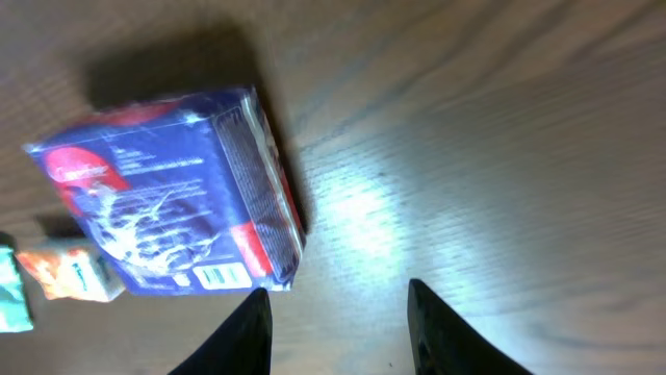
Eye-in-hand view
From the lens, the spot at pixel (x=81, y=136) is about 6.6 in away.
Between the spot at pixel (x=282, y=217) and the spot at pixel (x=181, y=222), the greater distance from the camera belongs to the spot at pixel (x=282, y=217).
The z-distance from the camera to the spot at pixel (x=511, y=214) is 8.4 in.
For the spot at pixel (x=388, y=325) versus the spot at pixel (x=316, y=128), closer to the camera is the spot at pixel (x=316, y=128).
